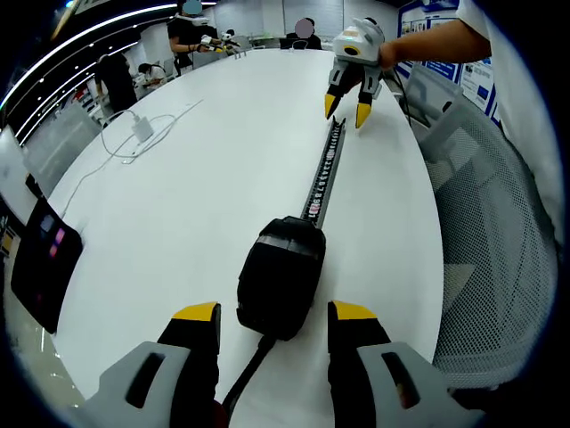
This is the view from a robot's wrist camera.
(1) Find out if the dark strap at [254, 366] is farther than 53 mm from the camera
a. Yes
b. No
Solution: a
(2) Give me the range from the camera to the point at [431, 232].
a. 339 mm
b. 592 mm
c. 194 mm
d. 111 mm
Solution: c
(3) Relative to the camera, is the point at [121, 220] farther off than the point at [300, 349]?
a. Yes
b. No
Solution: a
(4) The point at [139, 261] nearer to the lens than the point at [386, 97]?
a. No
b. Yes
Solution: b
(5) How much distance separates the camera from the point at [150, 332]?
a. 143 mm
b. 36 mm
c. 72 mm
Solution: a
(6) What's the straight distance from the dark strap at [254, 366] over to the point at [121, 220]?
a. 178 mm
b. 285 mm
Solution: b
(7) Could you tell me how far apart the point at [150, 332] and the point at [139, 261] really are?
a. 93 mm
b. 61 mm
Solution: a
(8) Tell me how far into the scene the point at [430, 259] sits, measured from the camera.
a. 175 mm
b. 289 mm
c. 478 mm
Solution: a
